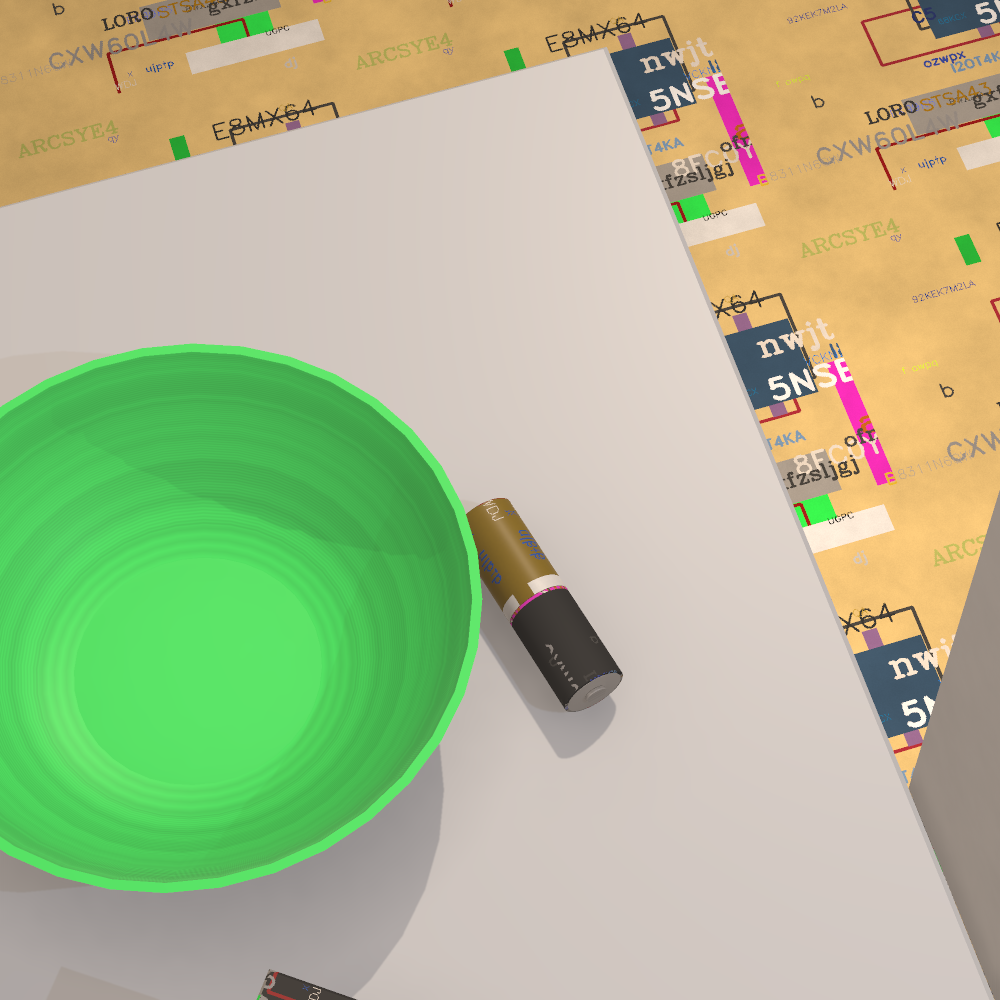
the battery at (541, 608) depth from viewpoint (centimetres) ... 84
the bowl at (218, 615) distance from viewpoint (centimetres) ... 86
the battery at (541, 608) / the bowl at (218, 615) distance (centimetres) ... 10
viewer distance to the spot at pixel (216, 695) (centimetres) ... 85
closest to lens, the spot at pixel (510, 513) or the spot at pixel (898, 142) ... spot at pixel (510, 513)
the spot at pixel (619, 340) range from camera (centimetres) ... 91
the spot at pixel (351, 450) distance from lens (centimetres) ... 86
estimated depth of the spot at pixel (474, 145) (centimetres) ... 95
